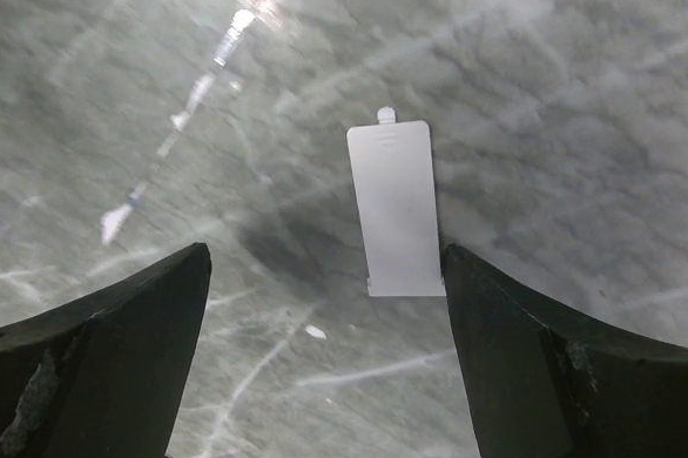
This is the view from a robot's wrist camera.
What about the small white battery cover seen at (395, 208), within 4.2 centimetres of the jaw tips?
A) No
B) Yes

B

